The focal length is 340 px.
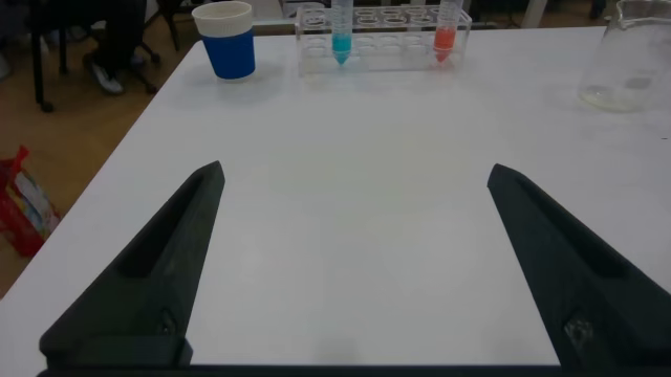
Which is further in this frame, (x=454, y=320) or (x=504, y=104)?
(x=504, y=104)

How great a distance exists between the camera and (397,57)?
1.686 feet

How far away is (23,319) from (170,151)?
0.637 ft

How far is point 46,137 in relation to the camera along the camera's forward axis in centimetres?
167.4

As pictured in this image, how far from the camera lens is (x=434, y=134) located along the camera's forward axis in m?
0.383

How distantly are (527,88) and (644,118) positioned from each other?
5.11 inches

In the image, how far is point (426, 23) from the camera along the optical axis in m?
0.494

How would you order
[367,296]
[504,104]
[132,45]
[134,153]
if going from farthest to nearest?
[132,45]
[504,104]
[134,153]
[367,296]

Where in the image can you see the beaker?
[629,61]

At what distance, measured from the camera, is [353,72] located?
49.9 centimetres

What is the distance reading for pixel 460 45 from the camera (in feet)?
1.698

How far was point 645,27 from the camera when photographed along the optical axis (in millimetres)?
351

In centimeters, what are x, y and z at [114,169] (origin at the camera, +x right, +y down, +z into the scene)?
(-22.5, -1.9, 35.2)

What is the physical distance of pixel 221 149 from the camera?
1.223 feet

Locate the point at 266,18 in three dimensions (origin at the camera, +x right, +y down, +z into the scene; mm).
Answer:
(-372, -1001, 1993)

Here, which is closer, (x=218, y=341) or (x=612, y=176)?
(x=218, y=341)

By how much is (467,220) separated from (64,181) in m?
1.689

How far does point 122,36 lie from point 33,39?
0.396 metres
